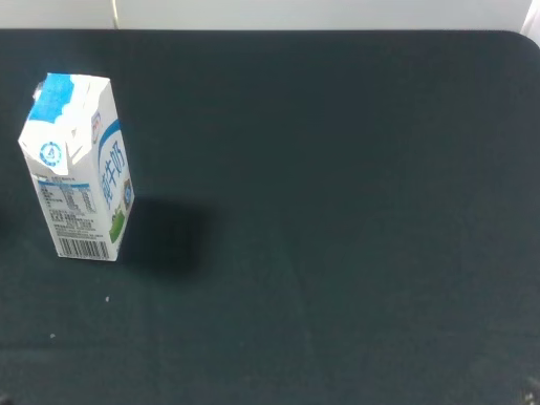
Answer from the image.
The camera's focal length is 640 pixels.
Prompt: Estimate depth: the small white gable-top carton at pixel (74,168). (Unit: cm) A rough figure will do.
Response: I'd say 38cm.

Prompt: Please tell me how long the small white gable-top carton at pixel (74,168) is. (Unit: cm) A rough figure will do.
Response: Maybe 13cm.

